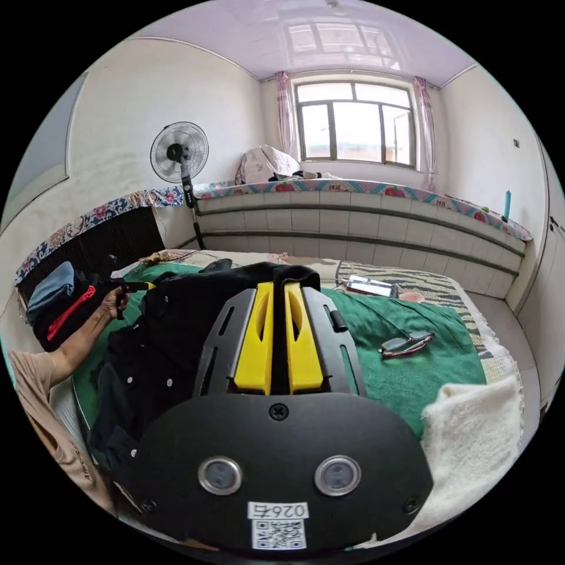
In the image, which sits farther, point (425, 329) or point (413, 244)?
point (413, 244)

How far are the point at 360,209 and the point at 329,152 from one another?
2.39 m

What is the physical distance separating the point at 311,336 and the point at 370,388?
309 mm

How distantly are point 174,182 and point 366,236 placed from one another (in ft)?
5.24

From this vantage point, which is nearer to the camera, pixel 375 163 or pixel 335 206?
pixel 335 206

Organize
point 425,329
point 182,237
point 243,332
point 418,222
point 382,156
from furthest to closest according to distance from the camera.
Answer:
point 382,156, point 182,237, point 418,222, point 425,329, point 243,332

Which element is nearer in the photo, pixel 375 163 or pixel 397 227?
pixel 397 227

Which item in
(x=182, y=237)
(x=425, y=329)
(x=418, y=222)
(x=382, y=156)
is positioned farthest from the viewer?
(x=382, y=156)

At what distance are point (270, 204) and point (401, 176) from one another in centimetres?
258.3

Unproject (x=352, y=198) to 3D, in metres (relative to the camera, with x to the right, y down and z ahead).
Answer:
(0.495, -0.615, 1.027)

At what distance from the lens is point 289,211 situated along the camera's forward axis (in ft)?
4.11

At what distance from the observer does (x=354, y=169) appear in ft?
7.64

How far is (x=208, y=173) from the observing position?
1.63 meters

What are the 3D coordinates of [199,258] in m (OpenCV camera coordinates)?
(-0.493, -0.148, 0.888)

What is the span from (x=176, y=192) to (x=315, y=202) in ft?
4.31

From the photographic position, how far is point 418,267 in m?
1.06

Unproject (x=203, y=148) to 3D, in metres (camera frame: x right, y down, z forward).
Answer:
(-0.574, -0.971, 0.862)

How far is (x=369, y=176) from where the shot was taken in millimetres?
2286

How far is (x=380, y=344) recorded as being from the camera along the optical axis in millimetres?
354

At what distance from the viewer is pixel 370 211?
1034 millimetres

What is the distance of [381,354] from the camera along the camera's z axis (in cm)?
33.7

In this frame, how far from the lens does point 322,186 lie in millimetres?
1051

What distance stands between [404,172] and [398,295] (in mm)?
2993
